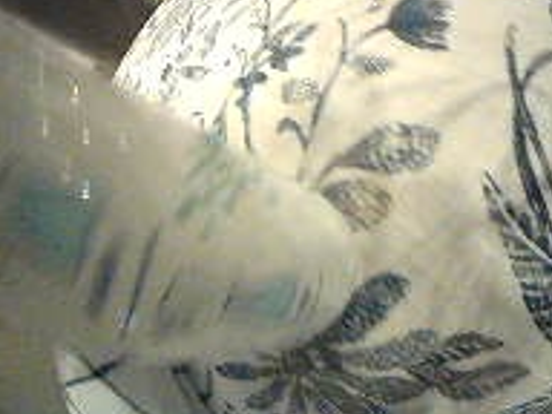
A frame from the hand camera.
**Question:** How far off is point (280, 21) from point (211, 56) (cm)?
**Answer:** 6.8 cm

**Question:** please estimate depth for point (294, 179)
Measure in cm.
**Answer:** 8.9 cm

**Question:** How far away does point (352, 35) sit from the point where this was shot (cm)?
**Answer:** 7.6 cm

**Question:** Point (99, 27) is how far from the camera (cm)?
**Answer:** 78.3 cm

**Question:** How far does point (211, 56) lie from the point of view of this shot (cm)?
**Answer:** 14.1 cm

**Question:** Of point (119, 12) and point (280, 21), which sits deeper in the scene?
**Answer:** point (119, 12)

